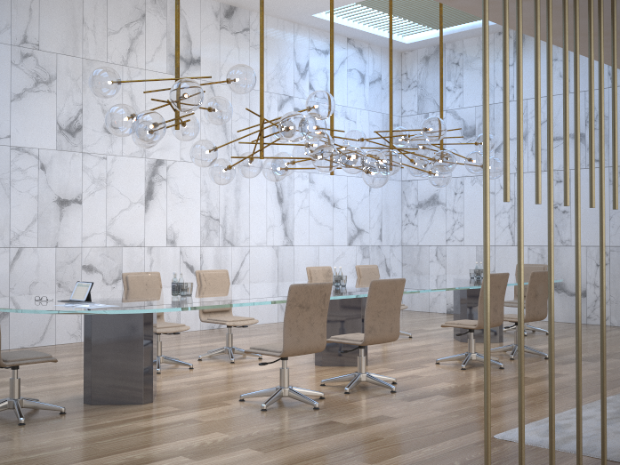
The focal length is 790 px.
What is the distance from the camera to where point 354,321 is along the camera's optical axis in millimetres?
8395

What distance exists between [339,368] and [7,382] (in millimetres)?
3288

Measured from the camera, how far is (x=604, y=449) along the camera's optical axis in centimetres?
349

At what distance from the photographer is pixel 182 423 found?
5.70 m

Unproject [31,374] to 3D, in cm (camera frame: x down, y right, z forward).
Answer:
(141, -276, 772)

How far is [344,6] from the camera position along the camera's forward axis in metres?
12.8

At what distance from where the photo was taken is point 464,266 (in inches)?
568

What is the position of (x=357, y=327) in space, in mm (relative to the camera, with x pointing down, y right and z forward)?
(1008, 496, 8394)

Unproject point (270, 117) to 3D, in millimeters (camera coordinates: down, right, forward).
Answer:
(-1867, -639, 12810)

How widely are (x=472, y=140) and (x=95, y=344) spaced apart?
31.5 ft

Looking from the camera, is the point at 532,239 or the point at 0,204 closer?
the point at 0,204

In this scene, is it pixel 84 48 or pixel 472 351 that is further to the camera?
pixel 84 48

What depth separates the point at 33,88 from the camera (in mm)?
9757

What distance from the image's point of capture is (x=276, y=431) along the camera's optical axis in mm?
5491

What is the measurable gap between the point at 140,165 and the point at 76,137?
3.47ft

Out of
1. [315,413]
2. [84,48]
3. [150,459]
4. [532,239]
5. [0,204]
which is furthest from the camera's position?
[532,239]

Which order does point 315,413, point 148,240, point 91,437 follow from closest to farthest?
1. point 91,437
2. point 315,413
3. point 148,240

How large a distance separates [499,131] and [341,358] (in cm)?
704

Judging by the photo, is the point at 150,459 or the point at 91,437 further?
the point at 91,437

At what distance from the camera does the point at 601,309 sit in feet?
11.5

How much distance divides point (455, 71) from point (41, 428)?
434 inches

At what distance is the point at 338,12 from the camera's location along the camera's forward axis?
13.0 metres

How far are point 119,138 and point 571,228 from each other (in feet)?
24.1
